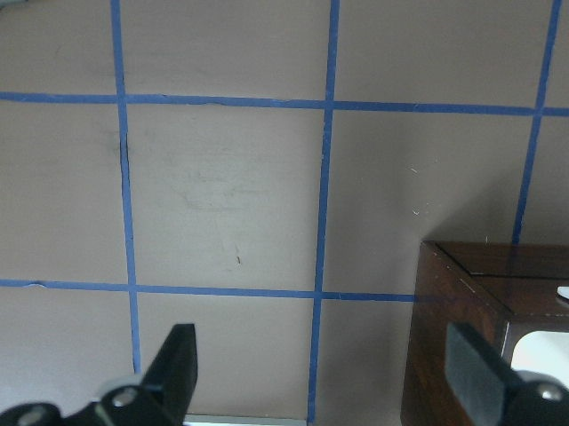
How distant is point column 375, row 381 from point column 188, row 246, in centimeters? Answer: Around 30cm
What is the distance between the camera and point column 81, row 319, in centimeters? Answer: Around 54cm
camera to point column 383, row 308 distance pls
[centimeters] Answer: Around 52cm
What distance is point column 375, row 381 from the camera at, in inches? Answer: Around 21in
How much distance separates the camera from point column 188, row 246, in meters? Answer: Around 0.52m
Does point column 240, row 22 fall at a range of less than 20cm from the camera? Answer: No
